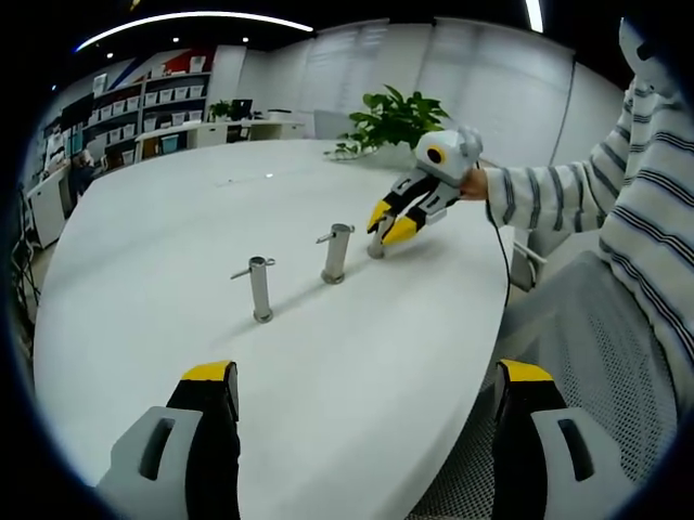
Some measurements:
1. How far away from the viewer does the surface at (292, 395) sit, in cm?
The camera is 14.6 cm from the surface at (292, 395).
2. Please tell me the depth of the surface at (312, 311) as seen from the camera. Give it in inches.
The camera is 8.6 in from the surface at (312, 311).
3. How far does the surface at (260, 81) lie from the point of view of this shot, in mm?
Approximately 3696 mm.
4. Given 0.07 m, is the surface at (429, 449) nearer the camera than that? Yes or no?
no
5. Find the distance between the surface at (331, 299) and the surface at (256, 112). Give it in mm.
4089 mm or so.
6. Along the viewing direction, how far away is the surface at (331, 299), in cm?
The camera is 23.7 cm from the surface at (331, 299).
